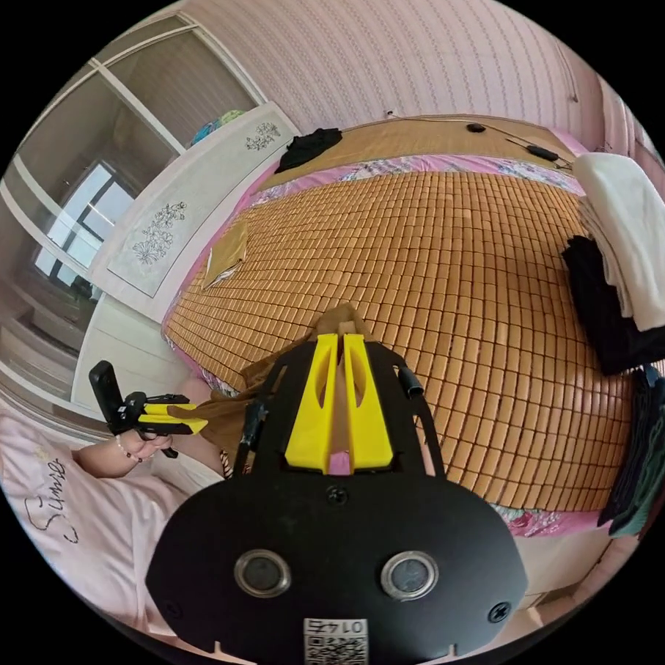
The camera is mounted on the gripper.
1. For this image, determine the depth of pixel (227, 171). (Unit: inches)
39.1 in
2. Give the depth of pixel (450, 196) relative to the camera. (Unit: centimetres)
43.1 cm
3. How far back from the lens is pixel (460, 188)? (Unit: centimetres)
43.0 cm
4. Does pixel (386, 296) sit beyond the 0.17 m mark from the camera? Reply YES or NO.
YES
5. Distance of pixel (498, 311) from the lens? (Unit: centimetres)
27.9 cm
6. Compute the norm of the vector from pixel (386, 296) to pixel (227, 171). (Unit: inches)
54.4 in
